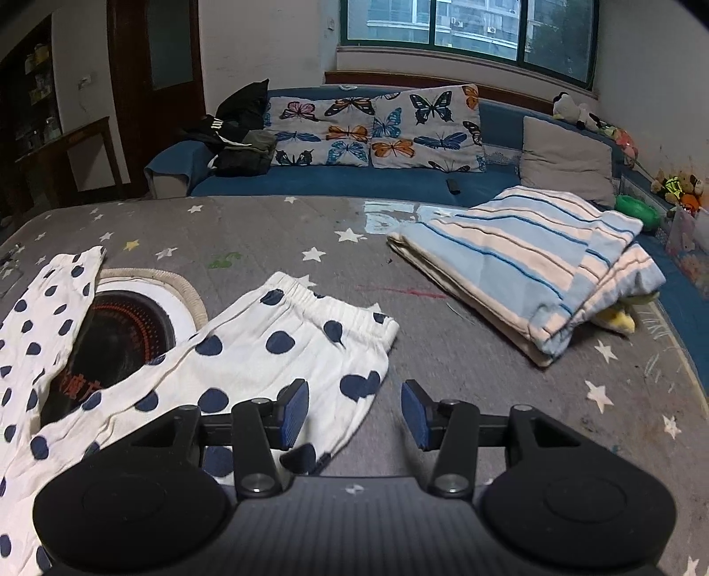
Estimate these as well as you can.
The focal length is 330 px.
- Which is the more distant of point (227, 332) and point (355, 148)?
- point (355, 148)
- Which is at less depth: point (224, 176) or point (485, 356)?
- point (485, 356)
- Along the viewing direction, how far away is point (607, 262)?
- about 216mm
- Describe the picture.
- A two-fingered black and blue gripper faces a grey star-patterned tabletop holding a white polka-dot garment and a folded striped cloth, with a blue sofa, cushions and a window behind.
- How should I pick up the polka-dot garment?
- Pinch a loose fold of the fabric and lift it slowly, keeping it from snagging on the round black plate beside it.
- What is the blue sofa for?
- It is normally used for sitting or lounging on.
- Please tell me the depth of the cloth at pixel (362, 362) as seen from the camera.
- about 222mm
